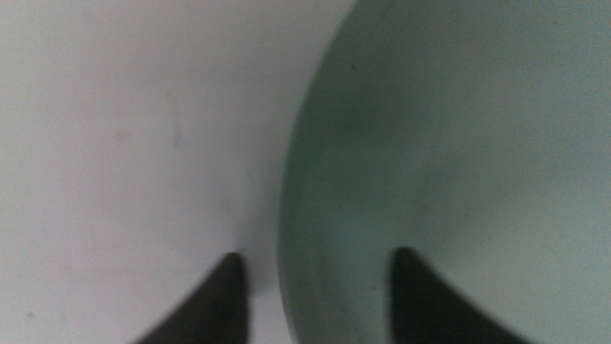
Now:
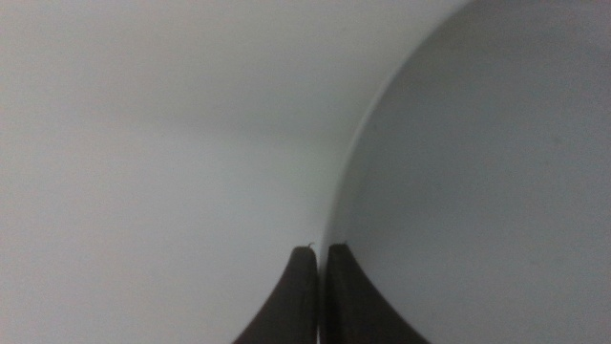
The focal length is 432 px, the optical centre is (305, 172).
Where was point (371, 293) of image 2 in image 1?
on the gripper
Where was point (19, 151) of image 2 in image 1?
out of view
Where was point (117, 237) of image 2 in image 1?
out of view
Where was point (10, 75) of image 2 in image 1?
out of view
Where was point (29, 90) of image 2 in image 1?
out of view
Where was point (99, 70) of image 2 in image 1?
out of view
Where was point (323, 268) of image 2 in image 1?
on the gripper
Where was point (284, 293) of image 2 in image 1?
on the gripper
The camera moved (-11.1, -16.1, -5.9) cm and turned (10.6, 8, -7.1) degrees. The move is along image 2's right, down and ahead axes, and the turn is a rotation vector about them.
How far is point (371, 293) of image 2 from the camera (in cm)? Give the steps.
Same point in image 1: it moves with the camera, so can't triangulate
Depth ≈ 9.1 cm
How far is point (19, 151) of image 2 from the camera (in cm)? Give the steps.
Same point in image 1: out of view, so can't triangulate
Depth ≈ 13.0 cm
